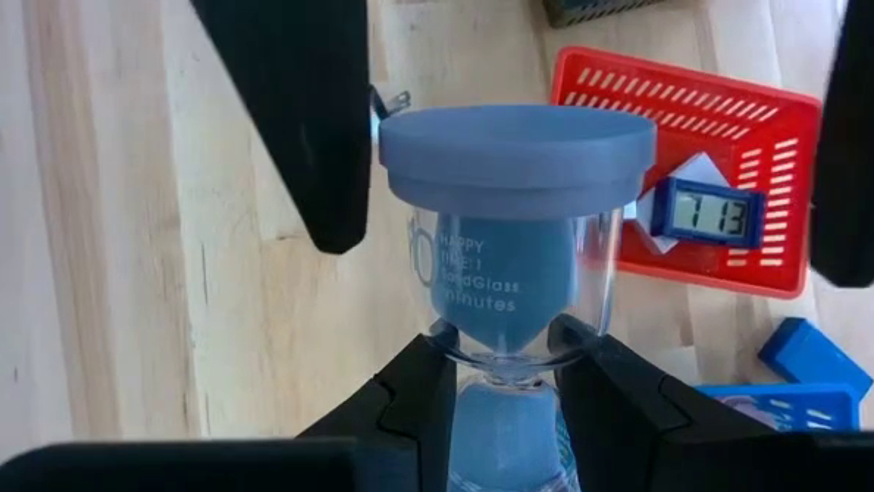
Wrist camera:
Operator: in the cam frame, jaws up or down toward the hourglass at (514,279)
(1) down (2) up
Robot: 2
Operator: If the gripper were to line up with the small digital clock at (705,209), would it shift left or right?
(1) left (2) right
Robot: 2
